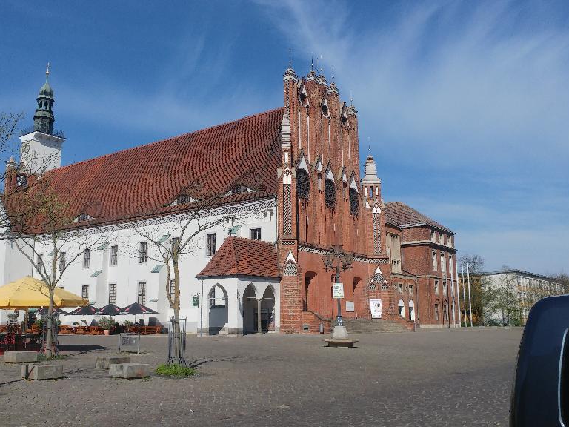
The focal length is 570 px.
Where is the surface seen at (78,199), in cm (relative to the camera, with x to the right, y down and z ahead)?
(-2014, -135, 5545)

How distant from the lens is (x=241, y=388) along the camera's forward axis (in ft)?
42.6

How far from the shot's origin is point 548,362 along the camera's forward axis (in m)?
3.21

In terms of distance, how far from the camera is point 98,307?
161 ft

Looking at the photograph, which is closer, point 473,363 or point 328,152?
point 473,363

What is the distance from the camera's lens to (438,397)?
39.5 feet

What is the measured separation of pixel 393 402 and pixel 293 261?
2907cm

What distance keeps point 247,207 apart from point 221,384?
29.7 meters

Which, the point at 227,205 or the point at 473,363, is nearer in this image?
the point at 473,363

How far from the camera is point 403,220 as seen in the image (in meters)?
70.9

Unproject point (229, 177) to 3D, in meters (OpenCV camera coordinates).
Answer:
(-4.39, -2.86, 45.48)

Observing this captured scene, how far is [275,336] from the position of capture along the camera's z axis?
1416 inches

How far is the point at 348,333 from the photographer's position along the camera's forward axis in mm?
40990

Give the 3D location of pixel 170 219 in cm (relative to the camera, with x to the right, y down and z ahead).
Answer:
(-922, 45, 4620)

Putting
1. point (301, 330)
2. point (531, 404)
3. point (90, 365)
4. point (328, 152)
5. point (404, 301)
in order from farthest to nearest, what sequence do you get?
point (404, 301)
point (328, 152)
point (301, 330)
point (90, 365)
point (531, 404)

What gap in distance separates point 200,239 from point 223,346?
1764 cm

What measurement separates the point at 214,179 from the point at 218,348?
2227cm

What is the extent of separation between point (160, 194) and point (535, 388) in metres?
47.4

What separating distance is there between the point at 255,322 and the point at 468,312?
46927mm

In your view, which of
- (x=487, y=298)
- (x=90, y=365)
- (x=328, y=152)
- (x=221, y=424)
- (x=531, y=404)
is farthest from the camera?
(x=487, y=298)

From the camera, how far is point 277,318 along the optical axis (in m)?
40.4

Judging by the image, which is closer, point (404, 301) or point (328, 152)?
point (328, 152)

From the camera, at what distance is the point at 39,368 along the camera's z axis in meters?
13.9
